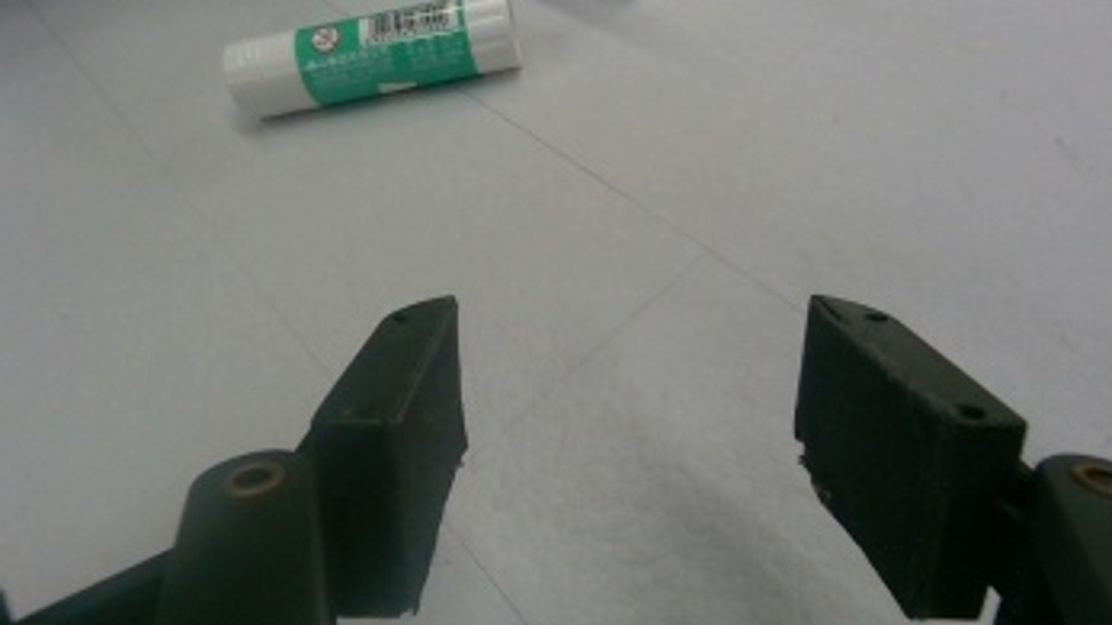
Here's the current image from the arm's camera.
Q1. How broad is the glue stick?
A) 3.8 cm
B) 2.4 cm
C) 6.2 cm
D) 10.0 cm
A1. B

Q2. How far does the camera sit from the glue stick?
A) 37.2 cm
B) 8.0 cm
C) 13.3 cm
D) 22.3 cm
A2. D

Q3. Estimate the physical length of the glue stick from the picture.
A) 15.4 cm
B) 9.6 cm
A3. B

